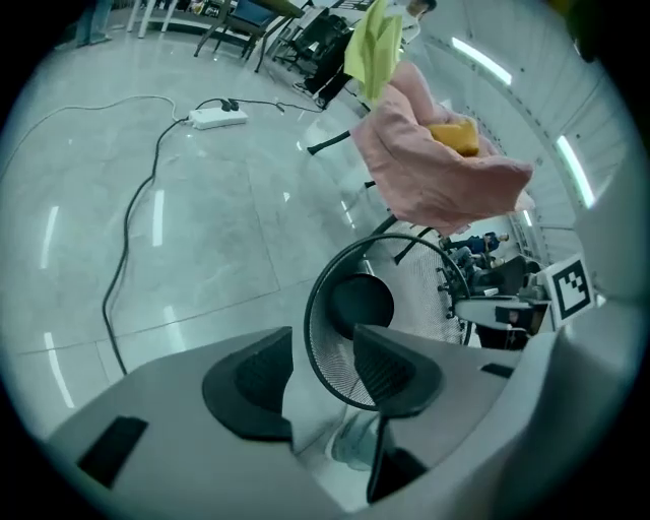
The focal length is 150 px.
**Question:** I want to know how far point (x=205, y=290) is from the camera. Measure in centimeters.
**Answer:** Its depth is about 24.7 cm.

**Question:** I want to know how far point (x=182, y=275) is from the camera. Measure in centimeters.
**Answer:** Its depth is about 22.6 cm.

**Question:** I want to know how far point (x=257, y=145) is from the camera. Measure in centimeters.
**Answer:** Its depth is about 46.8 cm.

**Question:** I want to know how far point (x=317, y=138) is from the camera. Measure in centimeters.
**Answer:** Its depth is about 81.5 cm.

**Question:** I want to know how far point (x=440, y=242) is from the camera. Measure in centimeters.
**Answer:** Its depth is about 307.6 cm.

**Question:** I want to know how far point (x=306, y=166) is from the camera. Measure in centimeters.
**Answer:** Its depth is about 61.2 cm.

